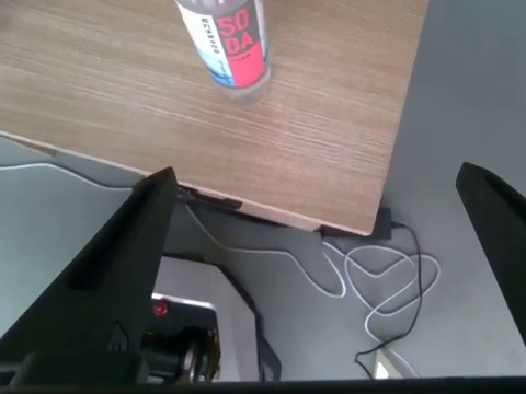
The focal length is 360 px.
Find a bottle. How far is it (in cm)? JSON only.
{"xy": [226, 26], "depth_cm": 23.1}
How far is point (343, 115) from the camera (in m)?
0.37
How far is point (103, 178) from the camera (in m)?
1.08
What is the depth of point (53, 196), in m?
1.07
